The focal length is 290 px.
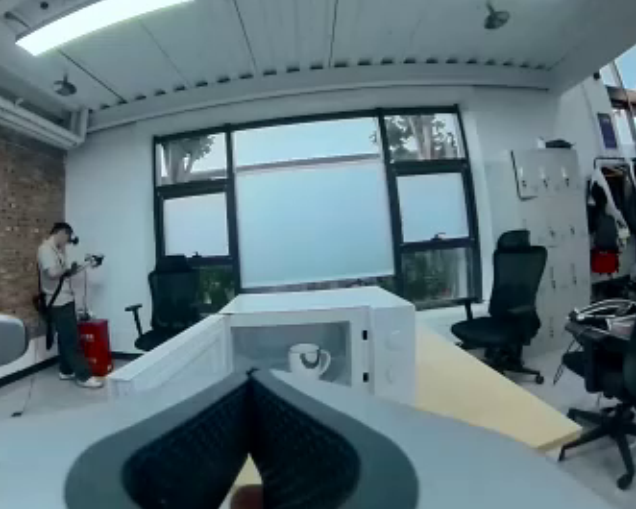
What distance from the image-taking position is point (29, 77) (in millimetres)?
1544

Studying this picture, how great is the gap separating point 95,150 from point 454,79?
159.73 inches

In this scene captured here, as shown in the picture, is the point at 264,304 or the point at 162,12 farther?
the point at 162,12

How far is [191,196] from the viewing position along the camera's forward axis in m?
2.952

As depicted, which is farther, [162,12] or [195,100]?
[195,100]

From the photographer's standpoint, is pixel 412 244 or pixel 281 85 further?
pixel 412 244

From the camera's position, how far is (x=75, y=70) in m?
1.728

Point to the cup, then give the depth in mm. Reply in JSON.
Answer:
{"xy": [308, 363], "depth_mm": 695}

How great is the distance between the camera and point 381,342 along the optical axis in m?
0.630

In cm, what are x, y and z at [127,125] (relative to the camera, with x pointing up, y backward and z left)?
(148.4, -265.8, 212.5)

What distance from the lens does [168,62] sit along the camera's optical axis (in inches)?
80.47

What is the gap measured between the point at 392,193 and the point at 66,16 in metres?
3.020

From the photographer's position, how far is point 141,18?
1453 mm

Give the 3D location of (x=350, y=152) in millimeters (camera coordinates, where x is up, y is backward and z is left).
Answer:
(1052, -2958, -362)

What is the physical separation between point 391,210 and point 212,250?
1.923 meters

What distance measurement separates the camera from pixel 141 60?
1.909 metres

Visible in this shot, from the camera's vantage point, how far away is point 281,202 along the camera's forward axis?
295.5cm

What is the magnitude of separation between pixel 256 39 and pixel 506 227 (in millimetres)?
2751
